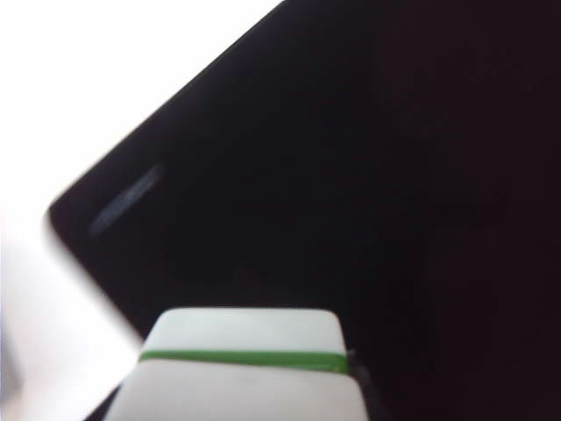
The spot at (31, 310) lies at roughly 20.1 centimetres from the camera.
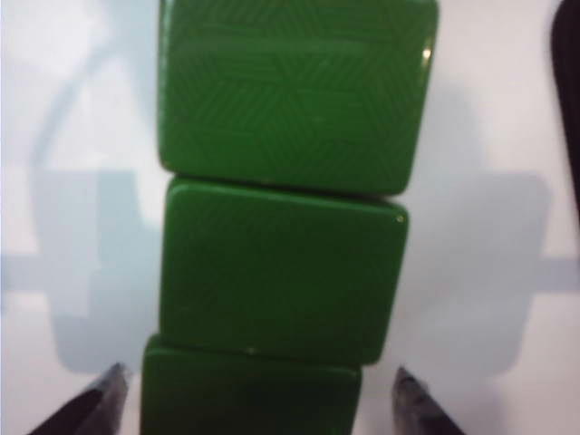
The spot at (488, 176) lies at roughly 11.5 centimetres from the camera.
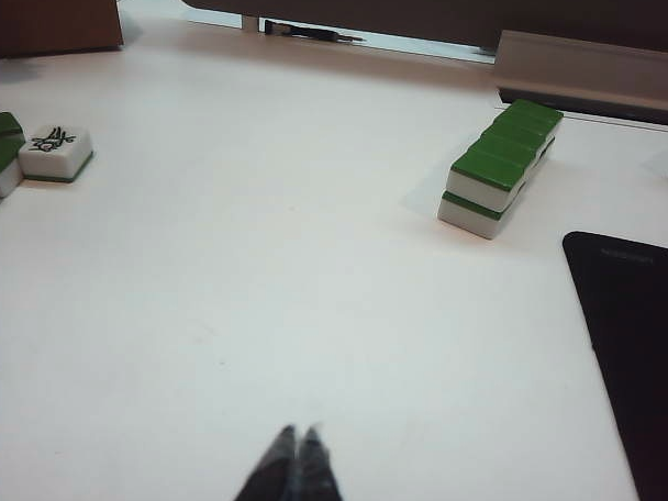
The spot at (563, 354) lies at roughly 27.5 centimetres from the camera.
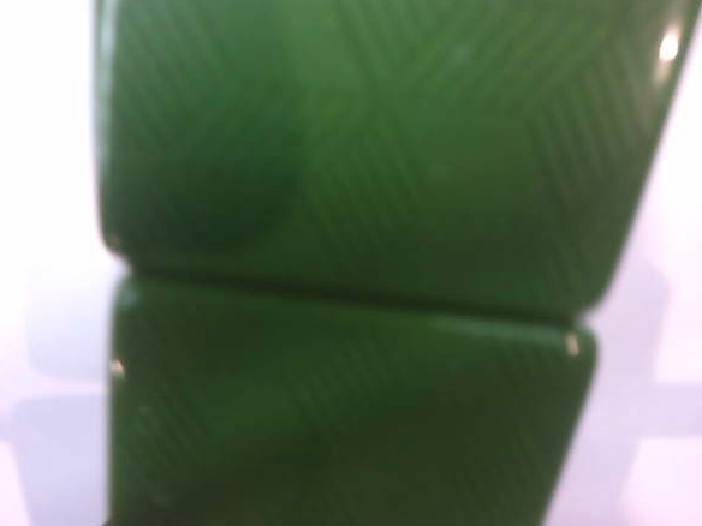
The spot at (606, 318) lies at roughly 9.6 centimetres from the camera.
